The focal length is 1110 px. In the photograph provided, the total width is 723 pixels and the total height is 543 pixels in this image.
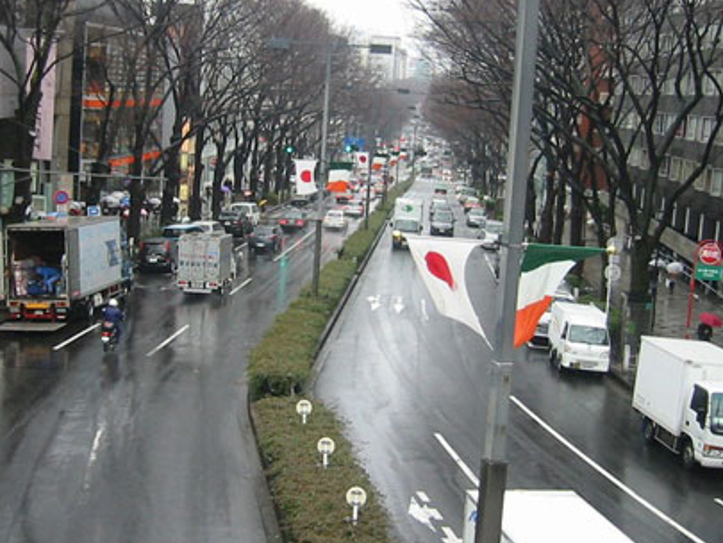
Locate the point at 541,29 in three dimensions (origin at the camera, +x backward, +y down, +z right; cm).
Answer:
(-3280, -713, 530)

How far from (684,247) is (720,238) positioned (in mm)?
6234

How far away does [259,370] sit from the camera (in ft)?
80.9

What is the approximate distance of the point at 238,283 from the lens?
4679 cm

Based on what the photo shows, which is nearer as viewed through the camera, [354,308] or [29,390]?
[29,390]

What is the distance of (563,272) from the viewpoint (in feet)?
34.7

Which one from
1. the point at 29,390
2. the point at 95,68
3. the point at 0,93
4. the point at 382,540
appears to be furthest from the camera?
the point at 95,68

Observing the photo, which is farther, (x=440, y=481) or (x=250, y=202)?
(x=250, y=202)

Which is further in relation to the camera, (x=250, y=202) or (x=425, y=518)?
(x=250, y=202)

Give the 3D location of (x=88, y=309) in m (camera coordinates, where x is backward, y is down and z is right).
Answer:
(-35.10, 1.24, -8.77)

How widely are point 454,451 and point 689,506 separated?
176 inches

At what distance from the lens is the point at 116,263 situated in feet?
124

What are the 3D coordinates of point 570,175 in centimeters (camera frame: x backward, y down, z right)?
(-3688, -315, 685)

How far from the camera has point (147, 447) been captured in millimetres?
20758

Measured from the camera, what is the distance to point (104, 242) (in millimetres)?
36298

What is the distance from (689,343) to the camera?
25.3 metres

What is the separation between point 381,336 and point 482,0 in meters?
11.1

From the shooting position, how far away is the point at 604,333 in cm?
3272

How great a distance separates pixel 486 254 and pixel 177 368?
128 ft

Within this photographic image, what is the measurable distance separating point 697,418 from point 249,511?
9690 mm

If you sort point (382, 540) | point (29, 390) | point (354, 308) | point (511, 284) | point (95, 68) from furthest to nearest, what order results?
point (95, 68) > point (354, 308) > point (29, 390) > point (382, 540) > point (511, 284)

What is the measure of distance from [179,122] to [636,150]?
28829 millimetres

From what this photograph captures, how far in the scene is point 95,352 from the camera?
29.8 m
